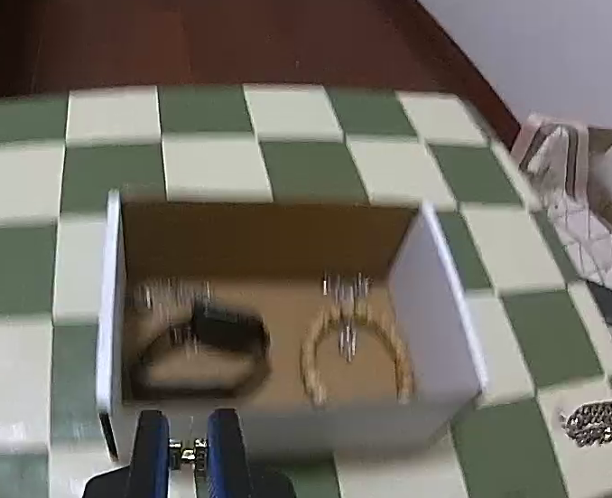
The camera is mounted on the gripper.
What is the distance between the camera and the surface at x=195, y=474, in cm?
Its depth is about 26.5 cm.
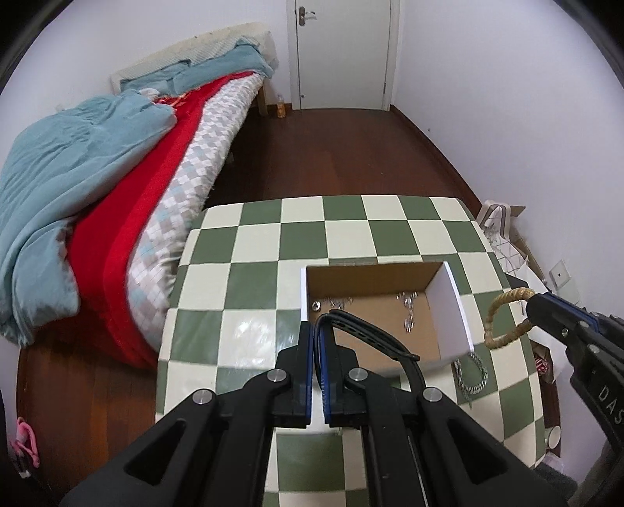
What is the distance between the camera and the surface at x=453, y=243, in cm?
Its depth is about 37.9 cm.
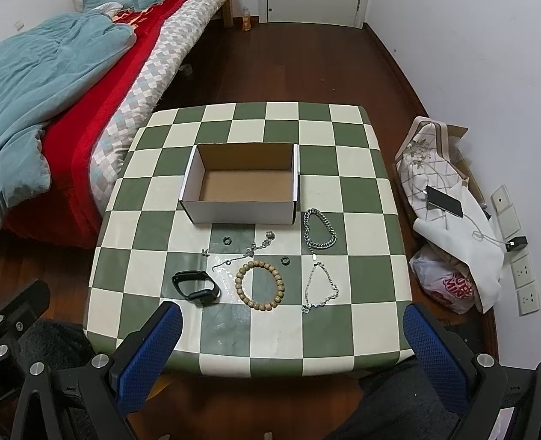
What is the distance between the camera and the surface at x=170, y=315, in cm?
Its depth is about 9.7 cm.
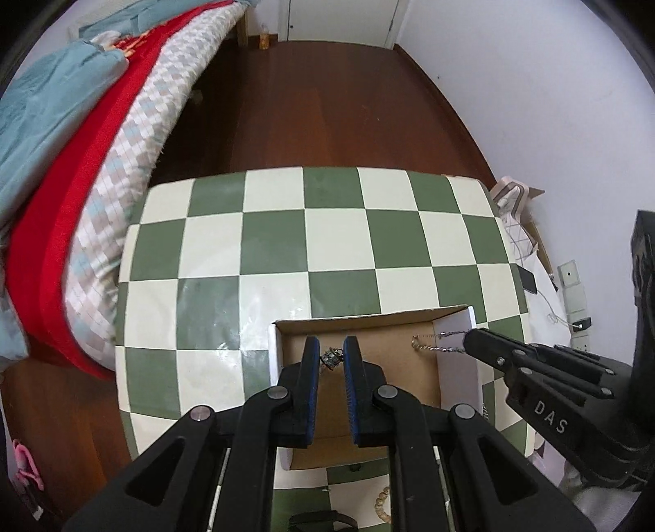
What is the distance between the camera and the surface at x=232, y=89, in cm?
Its depth is about 99.7 cm.
